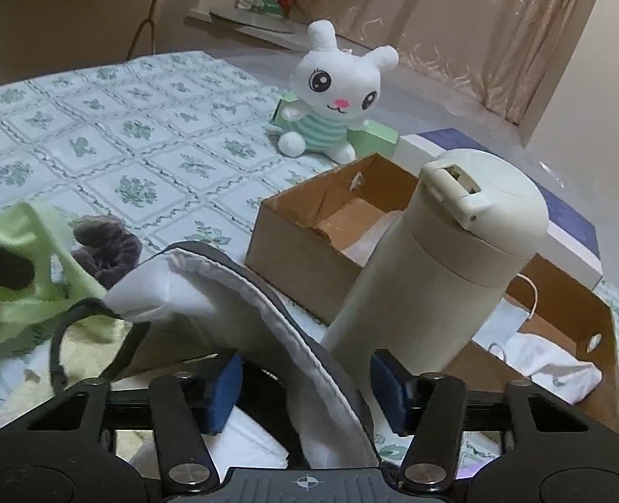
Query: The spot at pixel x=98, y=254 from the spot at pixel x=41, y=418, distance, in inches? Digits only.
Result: 7.9
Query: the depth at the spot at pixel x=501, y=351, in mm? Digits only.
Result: 315
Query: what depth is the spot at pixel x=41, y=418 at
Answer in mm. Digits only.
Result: 71
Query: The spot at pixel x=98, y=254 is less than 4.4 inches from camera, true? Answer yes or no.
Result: No
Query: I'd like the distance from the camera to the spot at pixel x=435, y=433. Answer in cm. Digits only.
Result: 7.3
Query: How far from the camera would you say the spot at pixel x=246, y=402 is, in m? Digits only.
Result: 0.159
